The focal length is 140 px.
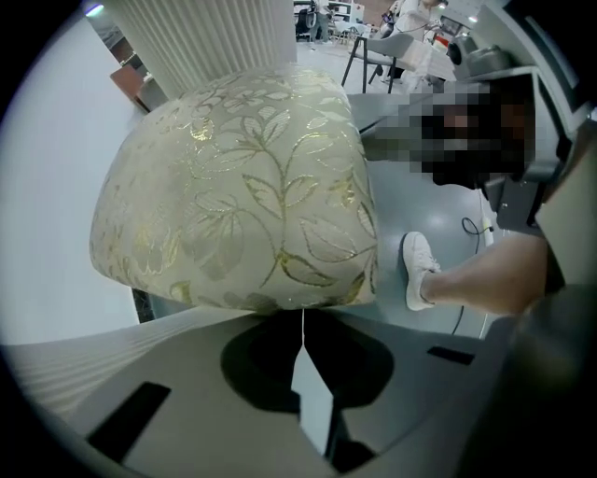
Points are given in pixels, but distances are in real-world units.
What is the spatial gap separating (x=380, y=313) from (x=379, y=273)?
14.6 cm

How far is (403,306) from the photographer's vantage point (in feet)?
1.383

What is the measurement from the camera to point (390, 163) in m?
0.540

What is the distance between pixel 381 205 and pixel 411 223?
0.501ft

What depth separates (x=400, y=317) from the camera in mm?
412

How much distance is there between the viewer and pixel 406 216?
49.6cm

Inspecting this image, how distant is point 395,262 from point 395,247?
0.057 metres

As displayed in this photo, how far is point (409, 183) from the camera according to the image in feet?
1.696

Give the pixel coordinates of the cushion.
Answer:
(243, 188)

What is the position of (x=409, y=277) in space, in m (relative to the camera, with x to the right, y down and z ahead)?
(0.406, 0.148, 0.436)

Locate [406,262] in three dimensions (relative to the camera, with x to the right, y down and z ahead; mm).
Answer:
(401, 94, 458)

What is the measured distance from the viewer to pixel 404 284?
0.447 metres

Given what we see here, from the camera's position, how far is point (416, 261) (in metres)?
0.430

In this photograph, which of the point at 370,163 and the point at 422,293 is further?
the point at 370,163

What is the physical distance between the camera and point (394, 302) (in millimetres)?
431

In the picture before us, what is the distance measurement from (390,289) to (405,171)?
53.0 centimetres
